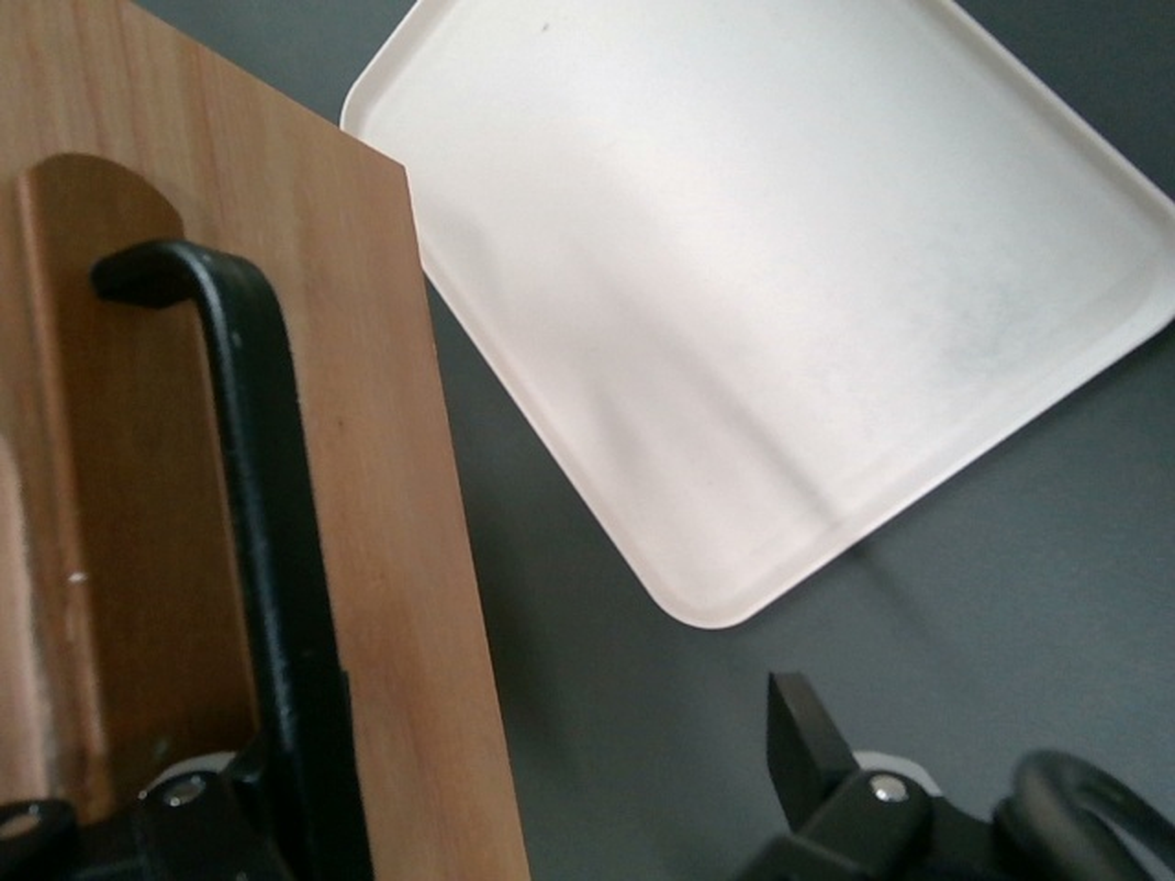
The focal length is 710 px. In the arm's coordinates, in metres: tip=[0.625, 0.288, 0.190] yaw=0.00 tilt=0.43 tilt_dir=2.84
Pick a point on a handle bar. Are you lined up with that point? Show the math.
Handle bar: at (276, 553)
Where the gripper would land: (747, 545)
Offset right in the picture ≈ -0.022 m
Offset up in the picture ≈ 0.036 m
Picture right, in the arm's axes = (cos(yaw), sin(yaw)) = (cos(0.00), sin(0.00)) = (1.000, 0.000)
Picture up, in the arm's axes = (-sin(yaw), cos(yaw)) = (0.000, 1.000)
Move = offset right * picture right + offset up * picture up = -0.022 * (1.000, 0.000) + 0.036 * (0.000, 1.000) = (-0.022, 0.036) m
Goal = tip + move = (0.625, 0.288) + (-0.022, 0.036) = (0.603, 0.324) m
Length of the move = sqrt((-0.022)^2 + 0.036^2) = 0.042 m
Lined up (within 0.02 m)? 0.042 >= 0.02, so no
